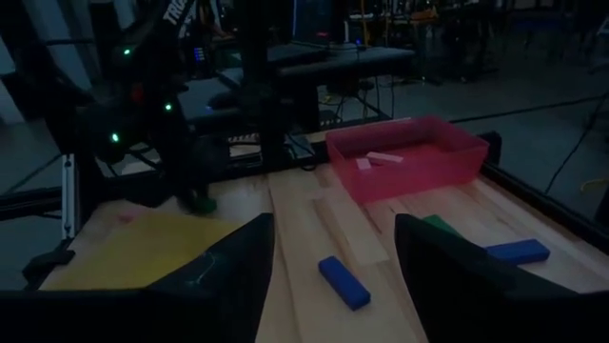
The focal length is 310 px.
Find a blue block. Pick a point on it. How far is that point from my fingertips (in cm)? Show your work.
Where the fingertips would meet: at (337, 225), depth ≈ 10.9 cm
Blue block: at (349, 289), depth ≈ 34.8 cm
Forward = object depth - fingertip depth = 34.8 - 10.9 = 23.9 cm
Right of the fingertips ≈ 3.8 cm
Down from the fingertips ≈ 11.3 cm
Distance = √(forward² + right² + down²) = √(23.9² + 3.8² + 11.3²) = 26.7 cm
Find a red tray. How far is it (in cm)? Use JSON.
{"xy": [434, 144], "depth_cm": 67.2}
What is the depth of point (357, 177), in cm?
49.8
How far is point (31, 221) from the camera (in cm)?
59.4
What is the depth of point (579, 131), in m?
2.589
